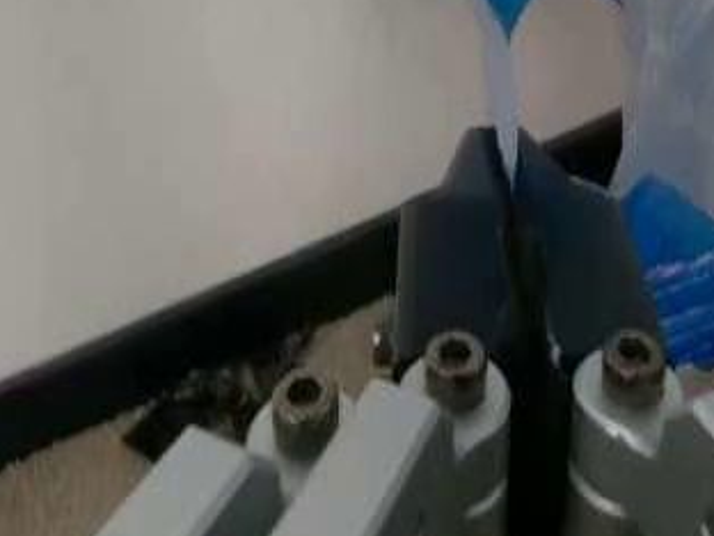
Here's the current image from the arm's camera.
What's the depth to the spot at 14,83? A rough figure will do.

45 centimeters

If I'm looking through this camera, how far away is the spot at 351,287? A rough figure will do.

54 centimeters

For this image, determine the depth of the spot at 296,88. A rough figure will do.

48 centimeters

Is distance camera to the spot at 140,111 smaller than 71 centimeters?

Yes

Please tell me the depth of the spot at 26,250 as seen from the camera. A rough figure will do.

50 centimeters

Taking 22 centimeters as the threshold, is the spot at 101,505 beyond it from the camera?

Yes

